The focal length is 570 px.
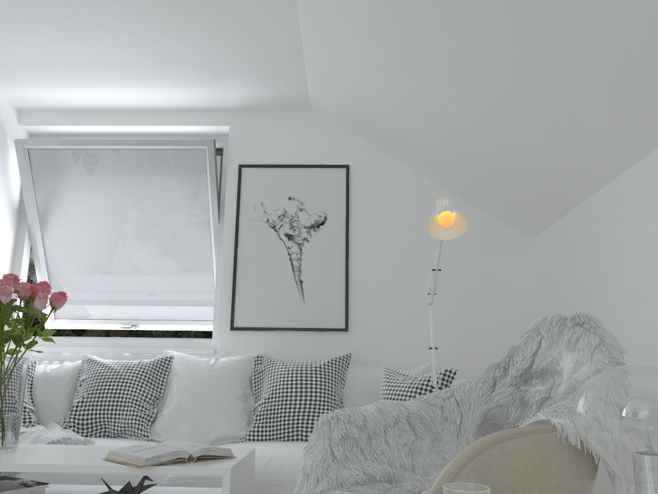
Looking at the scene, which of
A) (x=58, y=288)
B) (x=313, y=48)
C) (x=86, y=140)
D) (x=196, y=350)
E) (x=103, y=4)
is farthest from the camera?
(x=58, y=288)

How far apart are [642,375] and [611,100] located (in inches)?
63.2

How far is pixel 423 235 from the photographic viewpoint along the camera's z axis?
3588 millimetres

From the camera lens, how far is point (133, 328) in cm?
400

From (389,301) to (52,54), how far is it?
7.83ft

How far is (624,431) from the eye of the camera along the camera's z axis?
2.32 feet

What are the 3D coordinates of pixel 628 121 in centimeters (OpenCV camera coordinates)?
(110, -46, 210)

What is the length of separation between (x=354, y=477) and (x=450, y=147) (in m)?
2.01

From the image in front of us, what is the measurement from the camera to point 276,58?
3.17 metres

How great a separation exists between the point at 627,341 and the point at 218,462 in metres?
1.70

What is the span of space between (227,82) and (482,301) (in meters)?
2.04

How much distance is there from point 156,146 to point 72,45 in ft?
2.57

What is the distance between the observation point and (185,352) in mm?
3399

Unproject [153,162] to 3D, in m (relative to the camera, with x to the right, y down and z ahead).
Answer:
(-1.14, -0.55, 3.71)

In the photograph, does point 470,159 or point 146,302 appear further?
point 146,302

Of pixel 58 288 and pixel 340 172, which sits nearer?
pixel 340 172

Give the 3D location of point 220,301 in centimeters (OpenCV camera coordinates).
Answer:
(-68, 34, 353)

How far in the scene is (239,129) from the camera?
3783 mm

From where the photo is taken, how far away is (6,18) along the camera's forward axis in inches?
112

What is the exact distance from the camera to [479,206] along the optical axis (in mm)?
3585

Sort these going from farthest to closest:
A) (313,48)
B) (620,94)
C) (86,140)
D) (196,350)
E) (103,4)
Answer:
(86,140) > (196,350) > (313,48) > (103,4) > (620,94)

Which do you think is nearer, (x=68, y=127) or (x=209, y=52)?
(x=209, y=52)

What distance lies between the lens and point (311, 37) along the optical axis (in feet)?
9.52
